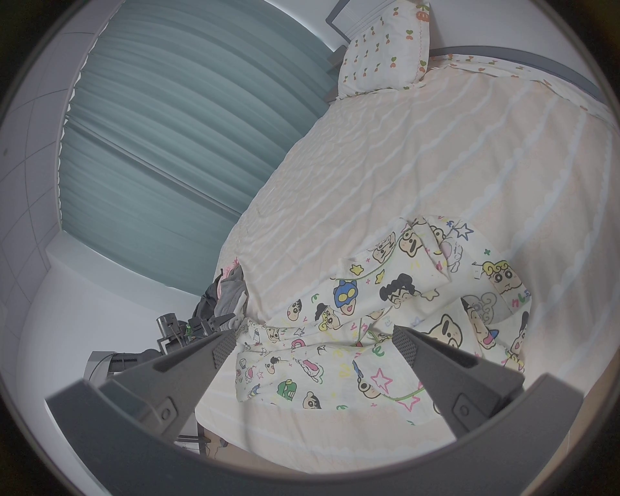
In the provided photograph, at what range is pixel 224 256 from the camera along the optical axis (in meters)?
1.253

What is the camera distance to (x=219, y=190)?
1.425 m

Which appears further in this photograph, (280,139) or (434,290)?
(280,139)

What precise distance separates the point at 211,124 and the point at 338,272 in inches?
61.51

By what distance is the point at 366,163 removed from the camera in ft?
1.223

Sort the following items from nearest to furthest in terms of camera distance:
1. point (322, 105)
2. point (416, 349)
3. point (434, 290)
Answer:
point (416, 349) < point (434, 290) < point (322, 105)

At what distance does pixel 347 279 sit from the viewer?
0.254 meters

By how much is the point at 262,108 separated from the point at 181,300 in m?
2.608

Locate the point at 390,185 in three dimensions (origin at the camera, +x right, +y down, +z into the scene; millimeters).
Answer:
(155, -121, 291)

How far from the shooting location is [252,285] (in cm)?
57.2

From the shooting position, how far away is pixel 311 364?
0.246 m

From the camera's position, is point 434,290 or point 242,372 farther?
point 242,372

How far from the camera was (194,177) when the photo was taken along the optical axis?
4.186 ft

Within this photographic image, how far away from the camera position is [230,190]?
146.0 centimetres

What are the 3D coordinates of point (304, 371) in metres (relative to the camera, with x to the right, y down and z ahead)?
(-0.009, 0.216, 0.254)

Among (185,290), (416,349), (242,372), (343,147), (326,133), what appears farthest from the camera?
(185,290)

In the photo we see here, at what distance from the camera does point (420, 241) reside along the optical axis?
17.7cm

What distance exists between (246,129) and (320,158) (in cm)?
100.1

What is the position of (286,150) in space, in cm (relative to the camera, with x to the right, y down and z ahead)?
(-20.4, -87.2, 134.8)

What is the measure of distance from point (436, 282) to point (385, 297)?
0.064 m

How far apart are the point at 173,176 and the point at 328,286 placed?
5.681ft

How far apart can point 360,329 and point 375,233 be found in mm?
157

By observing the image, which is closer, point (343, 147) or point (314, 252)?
point (314, 252)
